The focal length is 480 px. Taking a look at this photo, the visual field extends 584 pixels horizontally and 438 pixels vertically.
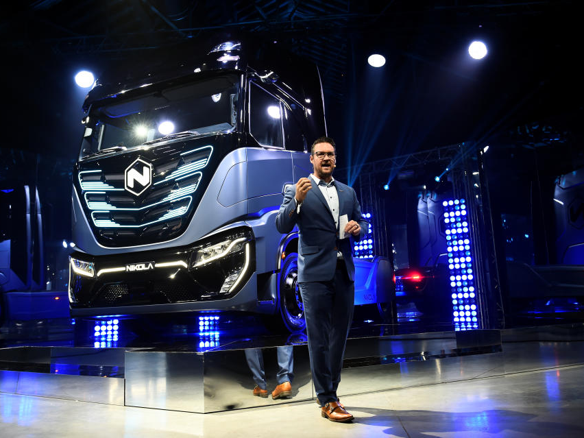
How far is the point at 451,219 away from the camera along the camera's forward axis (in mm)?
9518

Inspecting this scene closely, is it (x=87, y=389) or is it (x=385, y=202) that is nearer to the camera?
(x=87, y=389)

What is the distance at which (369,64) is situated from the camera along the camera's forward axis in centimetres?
866

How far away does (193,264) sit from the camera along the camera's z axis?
11.8 feet

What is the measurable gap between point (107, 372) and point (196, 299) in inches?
30.4

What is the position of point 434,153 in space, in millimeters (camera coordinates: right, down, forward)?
(3021, -1391, 10028)

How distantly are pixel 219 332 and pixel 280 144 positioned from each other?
202cm

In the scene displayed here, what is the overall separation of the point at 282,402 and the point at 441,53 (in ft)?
23.9

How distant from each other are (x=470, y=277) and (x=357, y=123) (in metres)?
3.98

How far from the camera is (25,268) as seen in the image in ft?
29.3

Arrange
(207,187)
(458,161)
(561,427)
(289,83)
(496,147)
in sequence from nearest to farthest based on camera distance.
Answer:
(561,427)
(207,187)
(289,83)
(458,161)
(496,147)

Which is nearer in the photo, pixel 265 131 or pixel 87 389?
pixel 87 389

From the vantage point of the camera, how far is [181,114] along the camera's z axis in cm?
413

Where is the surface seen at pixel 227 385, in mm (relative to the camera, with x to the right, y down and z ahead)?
(-399, 1026, 2938)

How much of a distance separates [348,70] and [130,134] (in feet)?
19.2

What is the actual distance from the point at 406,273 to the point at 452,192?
7.80 ft

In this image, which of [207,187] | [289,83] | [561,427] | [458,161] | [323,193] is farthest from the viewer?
[458,161]

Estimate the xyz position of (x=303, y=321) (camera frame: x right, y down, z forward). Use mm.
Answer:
(106, 904, 4187)

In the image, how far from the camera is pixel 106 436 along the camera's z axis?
8.00 feet

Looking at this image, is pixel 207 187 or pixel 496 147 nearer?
pixel 207 187

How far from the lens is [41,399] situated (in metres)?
3.55

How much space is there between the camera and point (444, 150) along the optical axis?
9816 mm

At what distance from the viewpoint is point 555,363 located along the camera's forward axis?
4.30 meters
